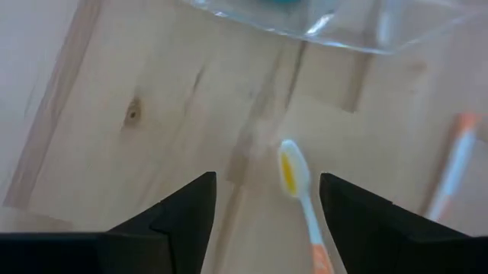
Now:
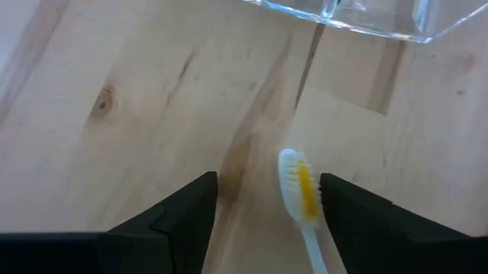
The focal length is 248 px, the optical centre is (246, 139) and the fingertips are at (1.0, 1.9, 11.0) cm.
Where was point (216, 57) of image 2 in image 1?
[221, 71]
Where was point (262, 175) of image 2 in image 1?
[263, 163]
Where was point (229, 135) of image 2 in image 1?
[236, 134]
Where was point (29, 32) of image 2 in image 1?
[65, 53]
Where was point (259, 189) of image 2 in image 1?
[260, 174]
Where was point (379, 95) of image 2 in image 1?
[352, 97]
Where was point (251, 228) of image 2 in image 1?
[256, 205]
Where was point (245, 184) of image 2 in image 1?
[249, 171]
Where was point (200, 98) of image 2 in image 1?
[211, 105]
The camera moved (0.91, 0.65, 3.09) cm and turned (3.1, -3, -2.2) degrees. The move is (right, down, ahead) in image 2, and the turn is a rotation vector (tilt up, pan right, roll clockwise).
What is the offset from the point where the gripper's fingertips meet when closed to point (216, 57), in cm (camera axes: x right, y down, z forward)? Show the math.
Same point in image 1: (221, 71)
Lens distortion: small
Without the rotation = (221, 71) rotated by (-3.1, 3, 2.2) degrees = (237, 85)
Parallax in y = 85 − 57 = 28 px
Pixels from centre = 85 − 139 = -54 px
Depth = (focal length × move down − pixels from centre × move ahead) ÷ parallax = (248 × 0.65 − (-54) × 3.09) ÷ 28 = (161.2 − (-166.86)) ÷ 28 = 328.06 ÷ 28 = 11.7 cm
Right of the camera = (x − centre x) × depth ÷ focal length = (216 − 246) × 11.7 ÷ 248 = -1.4 cm
Down from the camera = (y − centre y) × depth ÷ focal length = (57 − 139) × 11.7 ÷ 248 = -3.9 cm
Offset = (right, down, depth) − fingertips = (-1.4, -3.9, 11.7) − (1.0, 1.9, 11.0) = (-2.4, -5.8, 0.7) cm
Between the fingers? no
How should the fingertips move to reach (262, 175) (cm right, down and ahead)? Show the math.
Same point in image 1: (263, 163)
Lens distortion: small
Without the rotation = (263, 163) rotated by (-3.1, 3, 2.2) degrees = (275, 178)
Parallax in x = 275 − 262 = 13 px
Pixels from centre = 275 − 246 = 29 px
Depth = (focal length × move right − pixels from centre × move ahead) ÷ parallax = (248 × 0.91 − 29 × 3.09) ÷ 13 = (225.68 − 89.61) ÷ 13 = 136.07 ÷ 13 = 10.5 cm
Right of the camera = (x − centre x) × depth ÷ focal length = (262 − 246) × 10.5 ÷ 248 = 0.7 cm
Down from the camera = (y − centre y) × depth ÷ focal length = (175 − 139) × 10.5 ÷ 248 = 1.5 cm
Offset = (right, down, depth) − fingertips = (0.7, 1.5, 10.5) − (1.0, 1.9, 11.0) = (-0.3, -0.4, -0.5) cm
Between the fingers? yes
